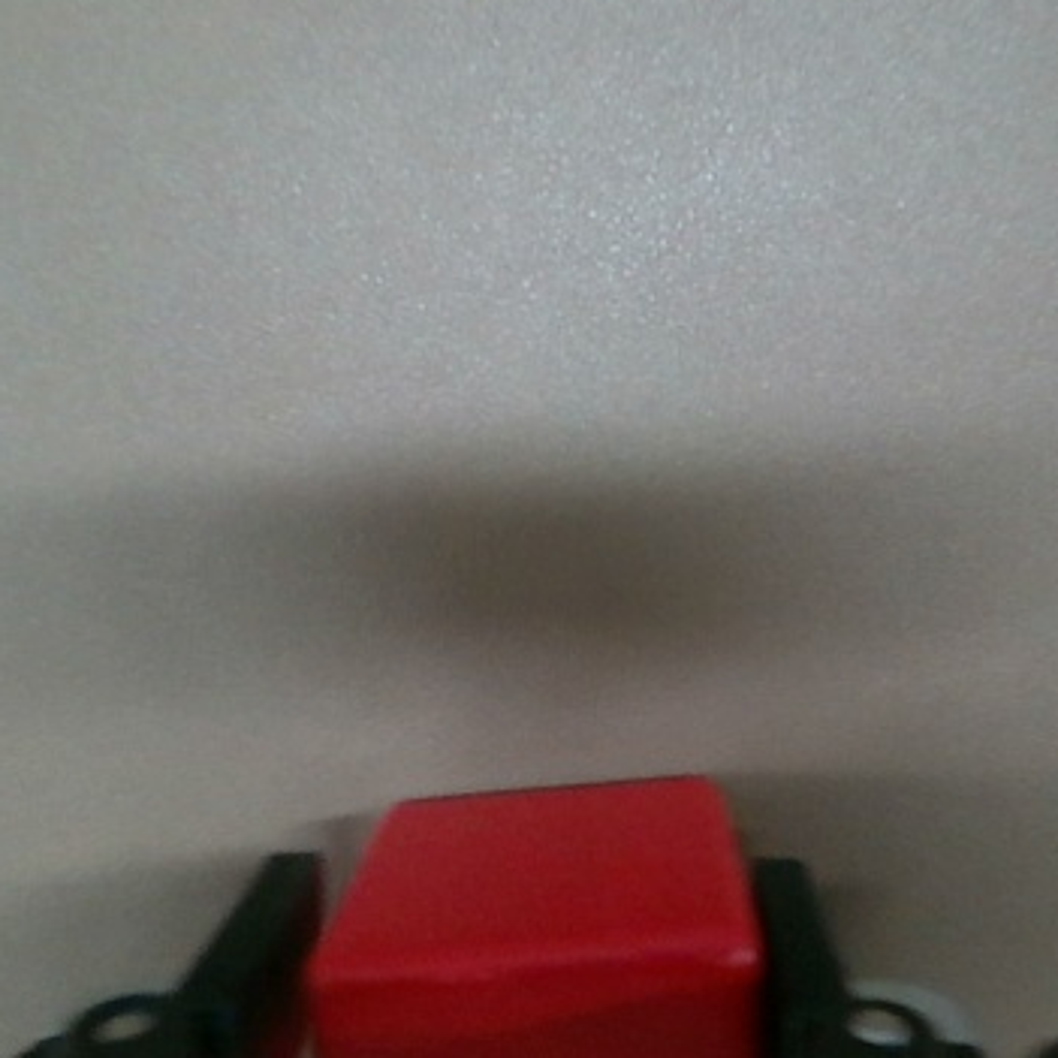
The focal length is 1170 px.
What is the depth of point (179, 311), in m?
0.16
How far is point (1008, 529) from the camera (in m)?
0.16
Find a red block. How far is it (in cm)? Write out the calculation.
Location: (541, 960)
Edge pixels: (311, 981), (758, 981)
Apparent size = 758 - 311 = 447 px
Physical size: about 4.7 cm
Distance from the camera = focal length * physical size / apparent size = 1170 * 4.7 / 447 = 12.3 cm
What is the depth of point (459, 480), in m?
0.16
